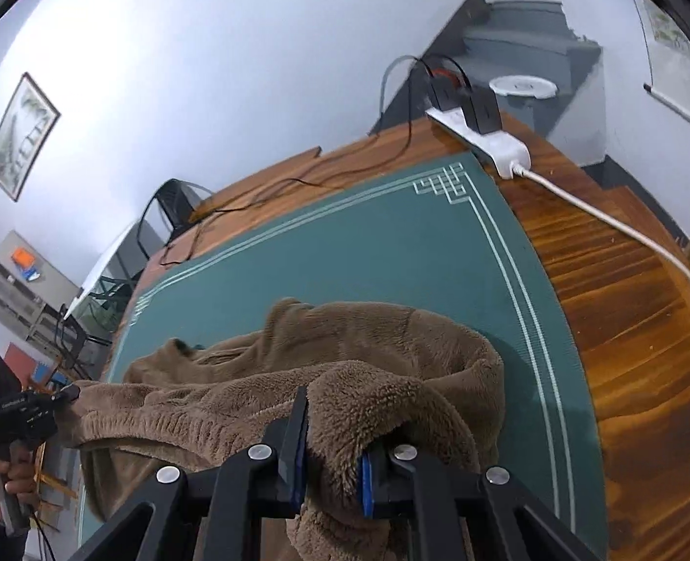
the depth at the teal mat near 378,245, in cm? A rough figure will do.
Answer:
~36 centimetres
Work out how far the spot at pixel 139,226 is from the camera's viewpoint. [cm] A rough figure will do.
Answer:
~185 centimetres
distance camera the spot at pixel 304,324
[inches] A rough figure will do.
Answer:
~10 inches
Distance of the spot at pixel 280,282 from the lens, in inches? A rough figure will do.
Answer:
~16 inches
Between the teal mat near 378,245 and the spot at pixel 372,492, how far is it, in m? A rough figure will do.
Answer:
~0.31 metres
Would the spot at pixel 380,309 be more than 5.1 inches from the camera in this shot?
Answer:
yes
